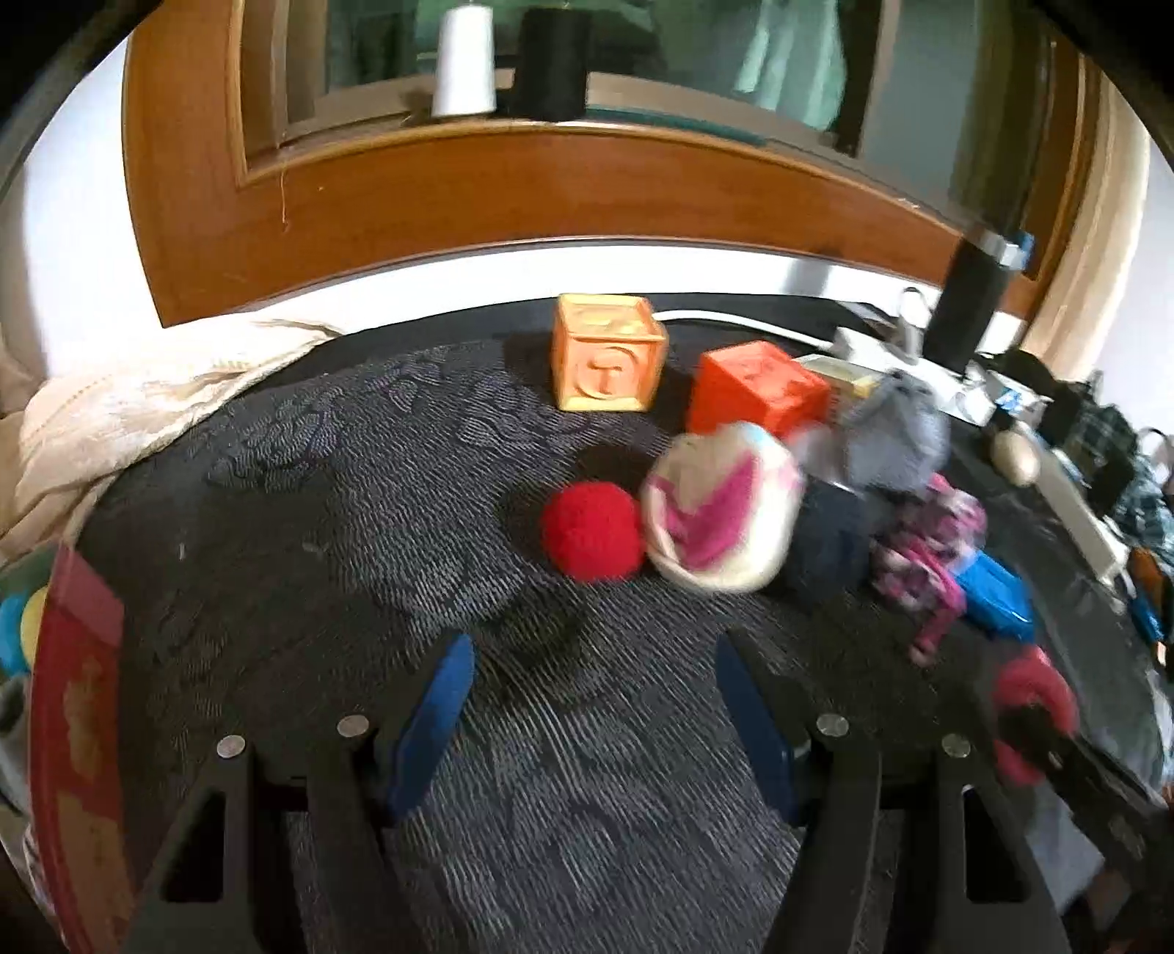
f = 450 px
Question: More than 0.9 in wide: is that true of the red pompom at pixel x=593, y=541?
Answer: Yep.

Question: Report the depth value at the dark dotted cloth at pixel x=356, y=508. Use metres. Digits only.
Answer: 0.198

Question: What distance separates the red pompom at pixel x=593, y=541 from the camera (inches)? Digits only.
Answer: 6.3

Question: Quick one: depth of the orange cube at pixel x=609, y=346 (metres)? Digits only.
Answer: 0.227

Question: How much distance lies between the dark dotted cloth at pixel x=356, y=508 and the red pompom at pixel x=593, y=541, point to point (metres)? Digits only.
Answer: 0.121

